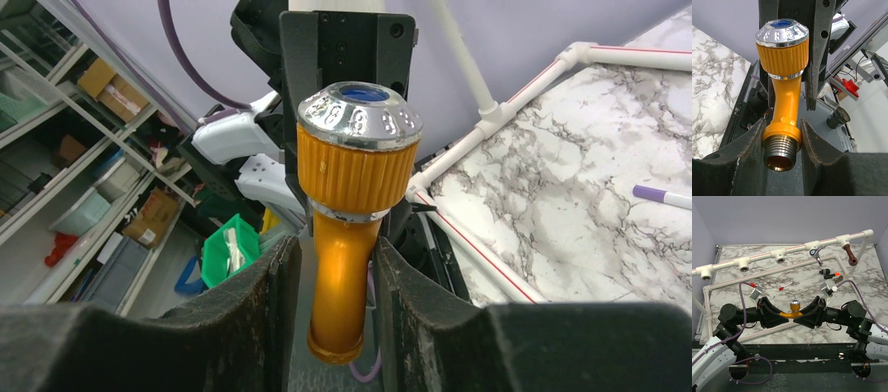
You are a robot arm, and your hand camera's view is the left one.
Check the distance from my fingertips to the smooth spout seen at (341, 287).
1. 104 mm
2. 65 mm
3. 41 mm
3. 41 mm
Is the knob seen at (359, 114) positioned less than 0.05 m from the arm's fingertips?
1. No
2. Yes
1. No
